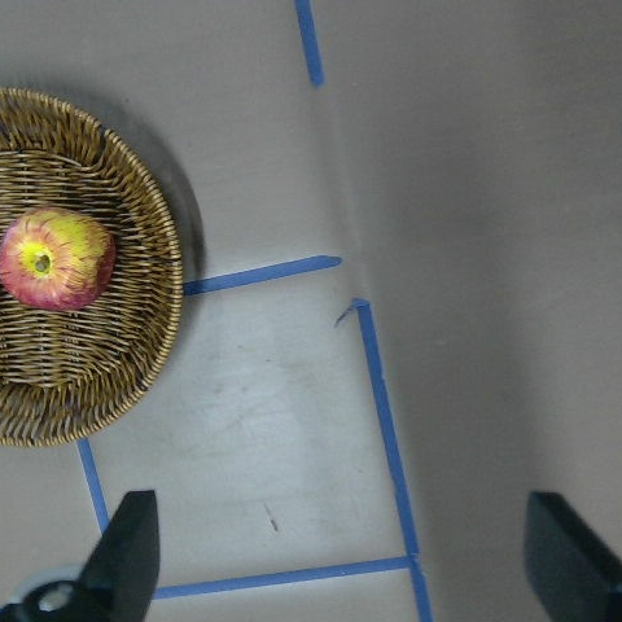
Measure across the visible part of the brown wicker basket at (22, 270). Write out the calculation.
Physical size ≈ 25.1 cm
Edges: (22, 90), (22, 445)
Size in pixels = 445 - 90 = 355 px
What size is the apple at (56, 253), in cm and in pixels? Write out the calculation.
Physical size ≈ 6.7 cm
Edges: (43, 308), (68, 210)
Size in pixels = sqrt((68 - 43)^2 + (308 - 210)^2) = 101 px
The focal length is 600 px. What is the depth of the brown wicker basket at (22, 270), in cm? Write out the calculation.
Depth = focal length * physical size / size in pixels = 600 * 25.1 / 355 = 42.4 cm
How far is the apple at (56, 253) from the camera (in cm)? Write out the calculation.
Depth = focal length * physical size / size in pixels = 600 * 6.7 / 101 = 39.8 cm
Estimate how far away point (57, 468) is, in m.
0.483
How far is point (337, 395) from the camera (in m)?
0.448
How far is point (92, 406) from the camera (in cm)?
44.7
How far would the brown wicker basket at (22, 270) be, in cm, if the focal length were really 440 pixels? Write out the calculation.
Depth = focal length * physical size / size in pixels = 440 * 25.1 / 355 = 31.1 cm
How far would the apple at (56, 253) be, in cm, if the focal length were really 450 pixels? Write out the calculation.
Depth = focal length * physical size / size in pixels = 450 * 6.7 / 101 = 29.9 cm
